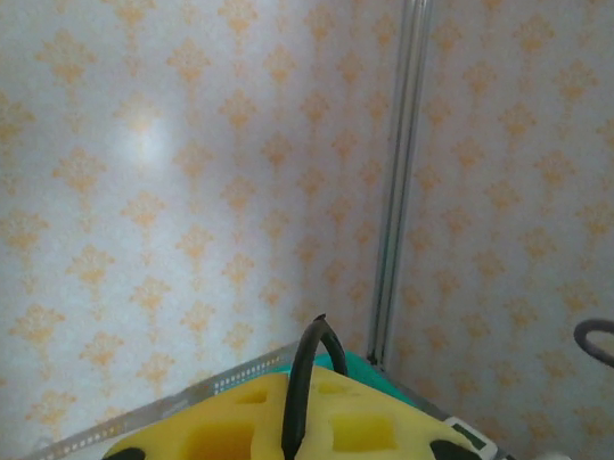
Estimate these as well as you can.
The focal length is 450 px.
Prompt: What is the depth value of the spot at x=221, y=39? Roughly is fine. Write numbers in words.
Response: Fifty-eight centimetres

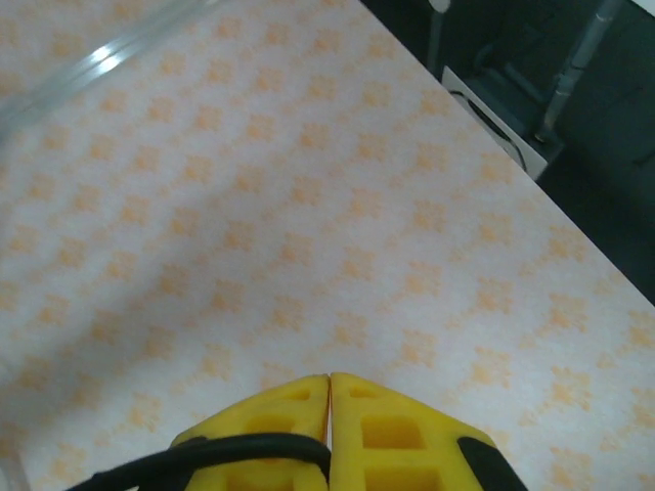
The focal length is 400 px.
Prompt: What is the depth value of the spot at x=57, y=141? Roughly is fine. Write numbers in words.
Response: Seventy-one centimetres

